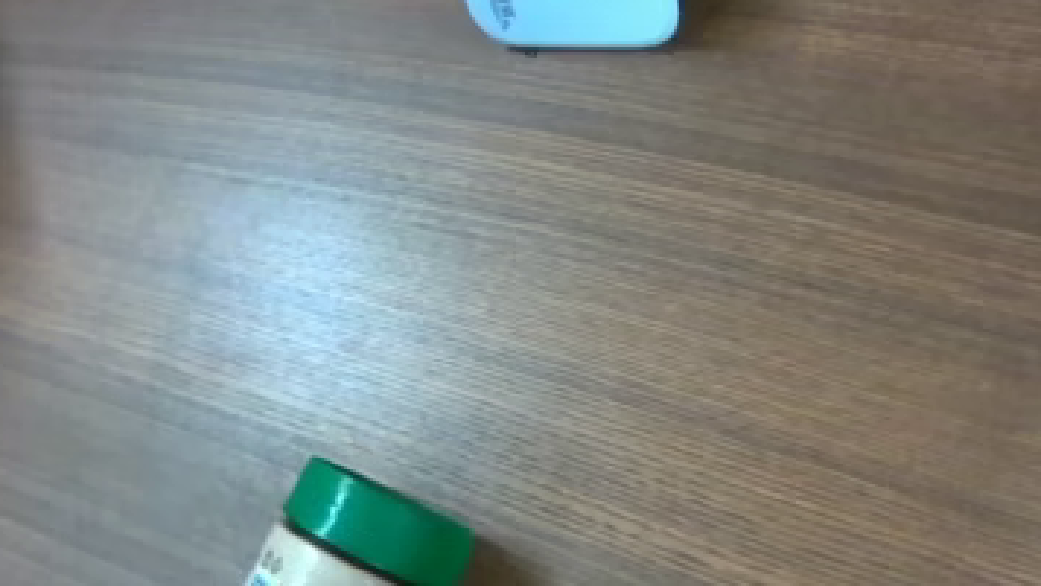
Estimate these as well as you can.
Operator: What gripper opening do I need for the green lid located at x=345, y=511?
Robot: Close to 0.023 m.
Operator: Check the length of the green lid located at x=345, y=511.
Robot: 0.063 m end to end.
